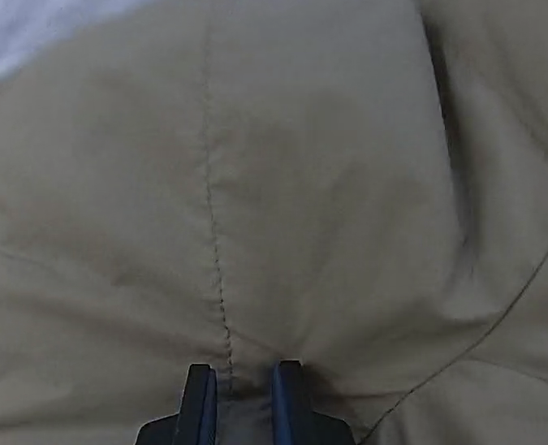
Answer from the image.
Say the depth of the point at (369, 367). Depth: 11.5 cm.
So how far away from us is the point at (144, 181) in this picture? 13.5 cm.
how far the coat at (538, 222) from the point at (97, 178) Approximately 12.0 cm.
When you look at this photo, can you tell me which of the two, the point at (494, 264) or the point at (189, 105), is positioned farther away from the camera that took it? The point at (189, 105) is the farther one.
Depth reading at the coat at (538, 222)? Estimated at 11.3 cm.
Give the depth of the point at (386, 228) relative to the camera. I'd say 11.5 cm.
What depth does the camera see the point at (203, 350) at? 12.2 cm or so.
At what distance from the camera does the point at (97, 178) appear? Somewhere near 13.9 cm.
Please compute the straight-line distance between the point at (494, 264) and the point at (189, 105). roughly 9.1 cm
